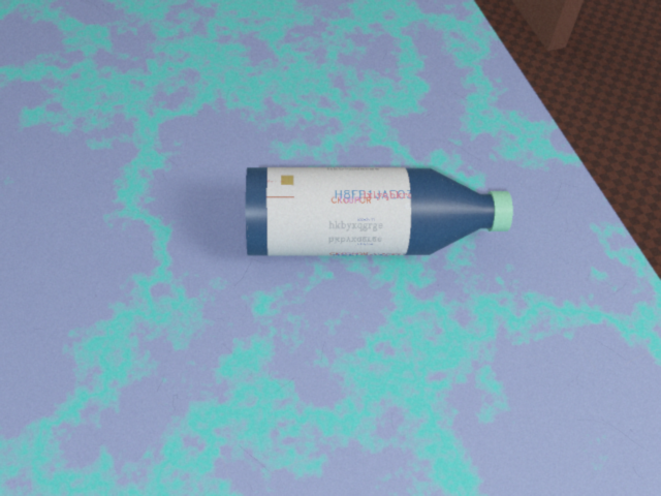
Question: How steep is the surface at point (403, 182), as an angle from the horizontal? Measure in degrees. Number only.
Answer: 3

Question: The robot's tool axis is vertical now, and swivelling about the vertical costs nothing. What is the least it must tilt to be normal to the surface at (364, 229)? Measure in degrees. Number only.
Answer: 61

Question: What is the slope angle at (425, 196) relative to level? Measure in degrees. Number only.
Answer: 19

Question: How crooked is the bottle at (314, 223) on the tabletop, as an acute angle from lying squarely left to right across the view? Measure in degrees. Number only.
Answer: 2

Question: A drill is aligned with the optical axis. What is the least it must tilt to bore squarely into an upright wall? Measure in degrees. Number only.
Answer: 55

